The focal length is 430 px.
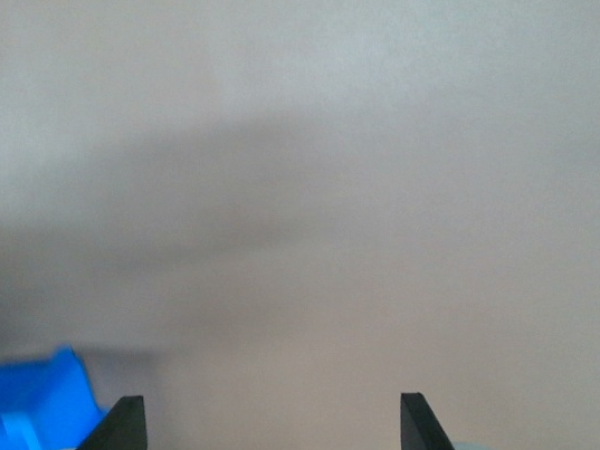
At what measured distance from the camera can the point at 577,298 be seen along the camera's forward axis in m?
0.58

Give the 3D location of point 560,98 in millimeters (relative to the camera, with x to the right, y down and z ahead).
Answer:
(306, -148, 508)

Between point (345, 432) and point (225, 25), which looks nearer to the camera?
point (225, 25)

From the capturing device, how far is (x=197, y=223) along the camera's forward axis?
0.56 metres

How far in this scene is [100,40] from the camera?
502mm

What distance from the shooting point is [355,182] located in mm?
544

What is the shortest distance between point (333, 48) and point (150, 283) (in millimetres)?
383

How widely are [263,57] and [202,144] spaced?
0.411 feet

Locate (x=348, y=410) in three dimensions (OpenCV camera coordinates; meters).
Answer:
(0.073, 0.283, 0.646)

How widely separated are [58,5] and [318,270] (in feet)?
1.43

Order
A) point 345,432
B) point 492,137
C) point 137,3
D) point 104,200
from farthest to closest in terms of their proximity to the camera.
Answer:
point 345,432, point 104,200, point 492,137, point 137,3

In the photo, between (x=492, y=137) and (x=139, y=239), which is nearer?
(x=492, y=137)

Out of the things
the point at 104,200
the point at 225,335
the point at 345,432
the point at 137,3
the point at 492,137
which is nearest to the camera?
the point at 137,3

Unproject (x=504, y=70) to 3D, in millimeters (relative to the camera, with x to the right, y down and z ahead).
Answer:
(236, -178, 501)

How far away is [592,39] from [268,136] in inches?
15.09

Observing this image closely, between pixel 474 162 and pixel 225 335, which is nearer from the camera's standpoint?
pixel 474 162

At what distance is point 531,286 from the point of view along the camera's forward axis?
0.58 meters

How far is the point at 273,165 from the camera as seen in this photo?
54.0cm

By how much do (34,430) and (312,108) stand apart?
49.5 cm

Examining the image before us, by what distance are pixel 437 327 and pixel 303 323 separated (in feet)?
0.62

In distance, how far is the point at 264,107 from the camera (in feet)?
1.71

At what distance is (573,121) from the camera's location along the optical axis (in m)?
0.52

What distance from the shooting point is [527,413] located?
64.0 cm
